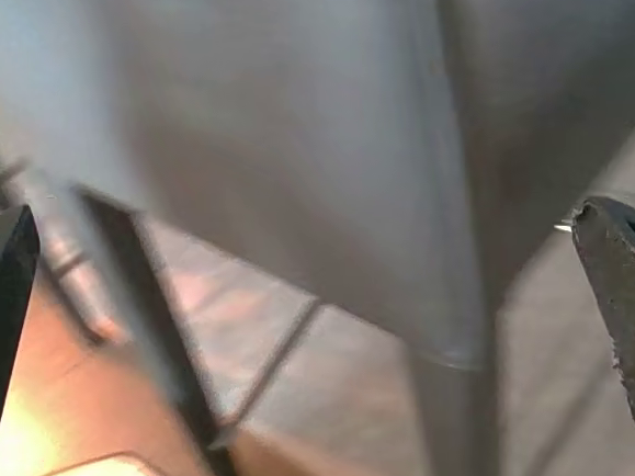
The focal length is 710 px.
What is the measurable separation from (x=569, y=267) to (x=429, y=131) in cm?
78.5

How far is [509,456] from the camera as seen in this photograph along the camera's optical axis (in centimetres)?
79.1

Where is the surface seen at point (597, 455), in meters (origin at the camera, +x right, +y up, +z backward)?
(0.292, -0.232, -0.775)

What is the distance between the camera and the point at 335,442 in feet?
2.746

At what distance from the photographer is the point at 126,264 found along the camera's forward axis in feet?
1.925

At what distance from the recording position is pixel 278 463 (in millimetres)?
833

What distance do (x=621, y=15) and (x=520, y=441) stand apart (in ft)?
1.731

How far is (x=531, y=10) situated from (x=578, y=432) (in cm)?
53.2

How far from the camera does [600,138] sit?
1.229 feet

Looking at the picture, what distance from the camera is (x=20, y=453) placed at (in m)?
0.924

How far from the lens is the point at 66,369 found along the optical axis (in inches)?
39.14

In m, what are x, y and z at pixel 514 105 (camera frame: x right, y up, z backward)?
(0.097, 0.066, -0.368)

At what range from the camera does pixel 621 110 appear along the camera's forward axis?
38.1 cm

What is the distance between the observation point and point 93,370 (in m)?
0.982

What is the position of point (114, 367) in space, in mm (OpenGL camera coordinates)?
(-294, -185, -979)
